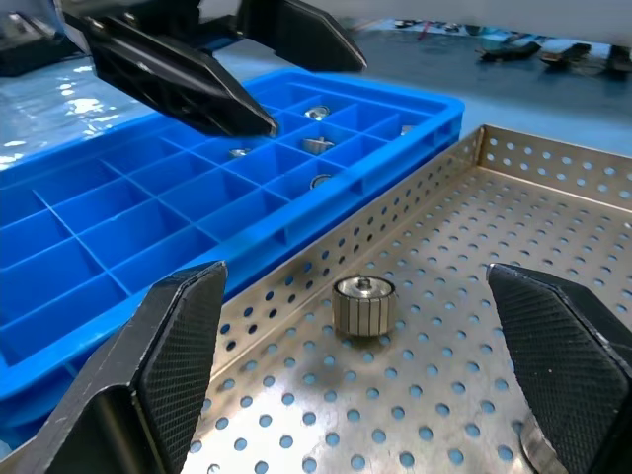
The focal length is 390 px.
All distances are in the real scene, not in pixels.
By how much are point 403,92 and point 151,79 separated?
28.7 cm

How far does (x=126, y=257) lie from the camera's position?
27.9 centimetres

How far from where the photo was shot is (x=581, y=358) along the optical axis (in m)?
0.067

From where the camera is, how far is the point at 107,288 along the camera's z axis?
0.733 feet

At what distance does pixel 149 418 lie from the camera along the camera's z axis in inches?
2.36

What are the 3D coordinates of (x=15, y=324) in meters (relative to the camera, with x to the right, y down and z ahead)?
(-0.148, 0.043, 0.192)

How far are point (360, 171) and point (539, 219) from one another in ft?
0.495

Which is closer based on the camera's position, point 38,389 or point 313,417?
point 38,389

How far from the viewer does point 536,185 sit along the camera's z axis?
33.7cm

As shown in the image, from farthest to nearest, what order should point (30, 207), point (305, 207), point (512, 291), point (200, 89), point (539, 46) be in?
1. point (539, 46)
2. point (30, 207)
3. point (305, 207)
4. point (200, 89)
5. point (512, 291)

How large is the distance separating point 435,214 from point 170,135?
0.866 ft

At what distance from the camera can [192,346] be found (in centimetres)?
7.7

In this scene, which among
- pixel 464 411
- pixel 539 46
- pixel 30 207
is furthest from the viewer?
pixel 539 46

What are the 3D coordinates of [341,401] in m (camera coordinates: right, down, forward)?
(0.015, 0.081, 0.194)

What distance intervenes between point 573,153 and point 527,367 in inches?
11.51

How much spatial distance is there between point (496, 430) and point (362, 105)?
1.059 ft

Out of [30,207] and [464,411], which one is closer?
[464,411]

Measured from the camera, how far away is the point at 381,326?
0.211m

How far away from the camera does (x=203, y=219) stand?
0.844 feet

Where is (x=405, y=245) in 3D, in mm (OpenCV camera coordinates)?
(68, 5, 286)

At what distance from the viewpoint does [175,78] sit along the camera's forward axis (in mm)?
141

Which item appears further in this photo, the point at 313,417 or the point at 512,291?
the point at 313,417
